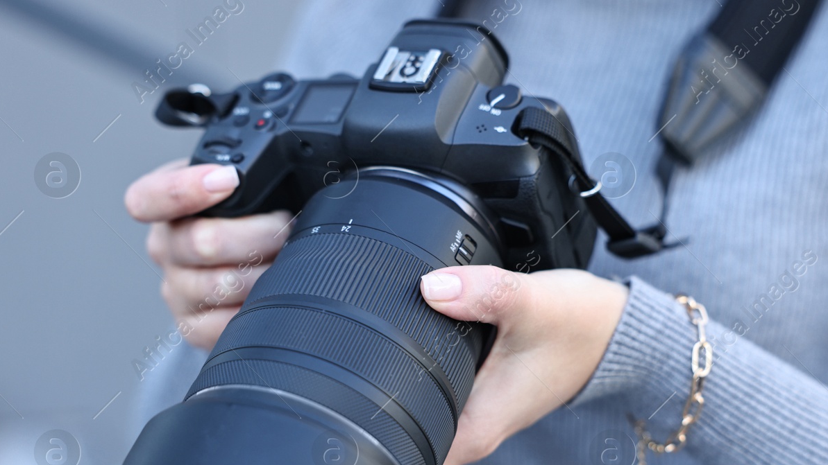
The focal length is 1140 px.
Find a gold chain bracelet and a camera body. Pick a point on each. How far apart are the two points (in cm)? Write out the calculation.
Gold chain bracelet: pixel (684, 423), depth ≈ 37.7 cm
Camera body: pixel (398, 129), depth ≈ 35.5 cm
Difference in the image plane ≈ 13.2 cm
Depth difference = 37.7 − 35.5 = 2.2 cm
Distance = √(difference in the image plane² + depth difference²) = √(13.2² + 2.2²) = 13.4 cm
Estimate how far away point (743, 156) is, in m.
0.42
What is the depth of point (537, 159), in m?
0.35
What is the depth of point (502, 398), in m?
0.36
